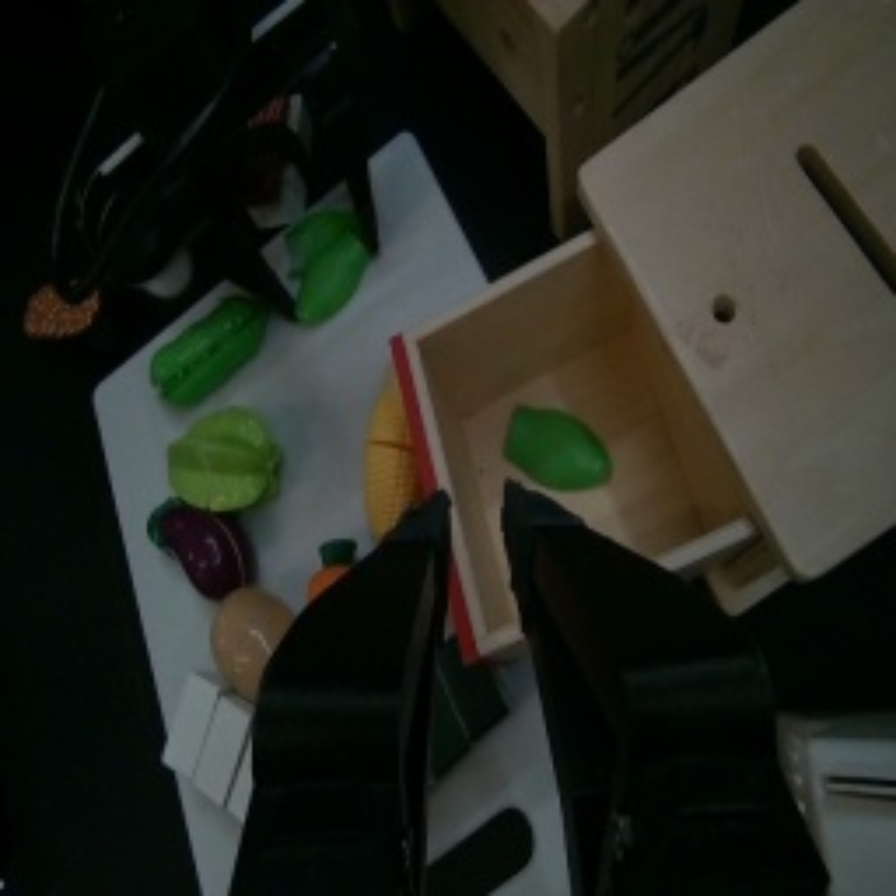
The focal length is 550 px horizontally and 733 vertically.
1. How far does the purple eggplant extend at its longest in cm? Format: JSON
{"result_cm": 6.3}
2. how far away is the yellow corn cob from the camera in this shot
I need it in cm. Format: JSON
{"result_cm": 29.0}
